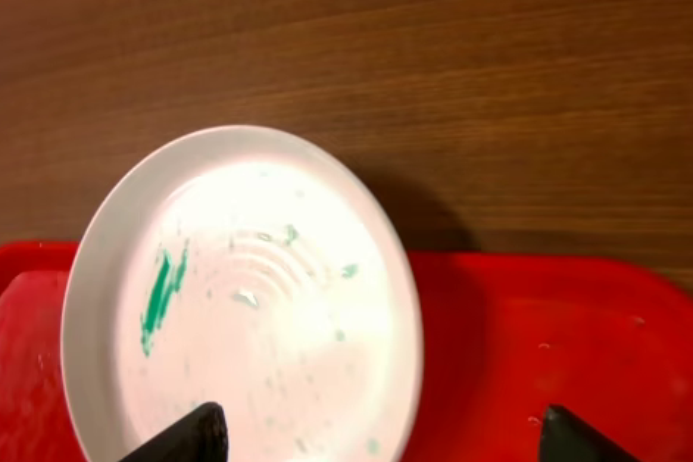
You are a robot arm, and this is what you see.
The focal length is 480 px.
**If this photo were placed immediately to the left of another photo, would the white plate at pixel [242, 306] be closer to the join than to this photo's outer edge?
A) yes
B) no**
B

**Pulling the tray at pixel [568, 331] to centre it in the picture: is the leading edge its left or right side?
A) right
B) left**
B

